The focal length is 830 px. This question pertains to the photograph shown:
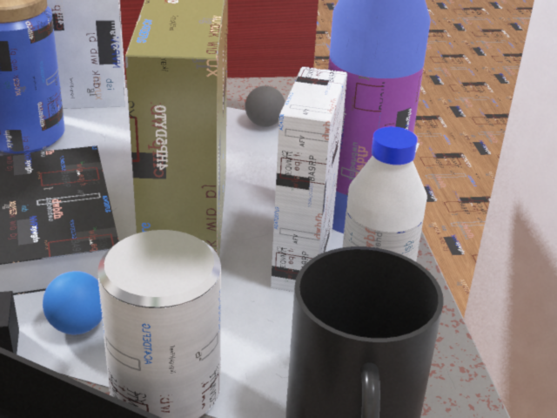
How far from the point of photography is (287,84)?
96.9 cm

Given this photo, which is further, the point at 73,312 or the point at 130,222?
the point at 130,222

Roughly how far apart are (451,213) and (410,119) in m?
1.760

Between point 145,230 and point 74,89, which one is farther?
point 74,89

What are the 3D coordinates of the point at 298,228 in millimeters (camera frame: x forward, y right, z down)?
(622, 15, 15)

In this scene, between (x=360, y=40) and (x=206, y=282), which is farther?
(x=360, y=40)

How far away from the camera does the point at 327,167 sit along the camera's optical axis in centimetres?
59.7

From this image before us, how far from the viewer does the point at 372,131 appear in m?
0.665

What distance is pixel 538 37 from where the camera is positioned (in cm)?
98.1

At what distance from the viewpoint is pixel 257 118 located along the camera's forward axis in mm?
860

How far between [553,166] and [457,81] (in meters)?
2.252

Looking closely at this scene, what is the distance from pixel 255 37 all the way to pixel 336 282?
0.774 metres

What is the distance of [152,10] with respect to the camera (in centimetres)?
61.0

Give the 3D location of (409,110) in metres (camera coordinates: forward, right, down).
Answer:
(0.667, 0.105, -0.079)

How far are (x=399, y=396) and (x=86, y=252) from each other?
275 mm

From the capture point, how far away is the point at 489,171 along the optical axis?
8.523 ft

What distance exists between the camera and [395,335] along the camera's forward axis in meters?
0.553
